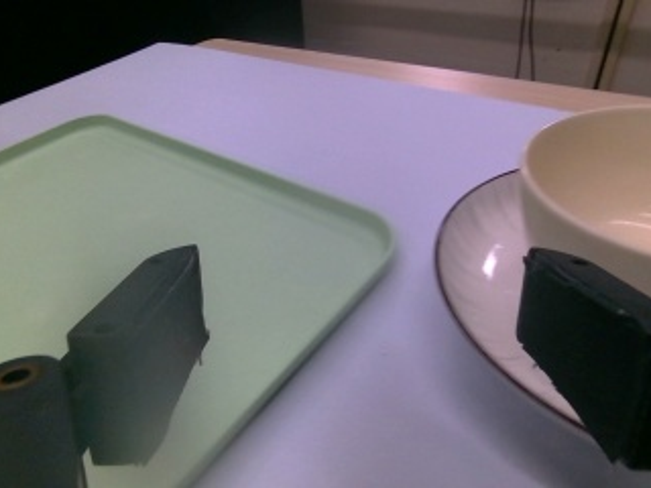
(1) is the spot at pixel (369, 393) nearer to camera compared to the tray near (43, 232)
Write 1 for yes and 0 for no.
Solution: 1
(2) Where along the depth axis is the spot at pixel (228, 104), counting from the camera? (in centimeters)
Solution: 45.6
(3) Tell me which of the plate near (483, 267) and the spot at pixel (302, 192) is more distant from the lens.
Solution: spot at pixel (302, 192)
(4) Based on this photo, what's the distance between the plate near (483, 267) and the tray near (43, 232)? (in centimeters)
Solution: 29.3
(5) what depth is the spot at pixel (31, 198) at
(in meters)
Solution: 0.350
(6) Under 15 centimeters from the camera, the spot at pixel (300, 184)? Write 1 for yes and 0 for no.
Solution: 0
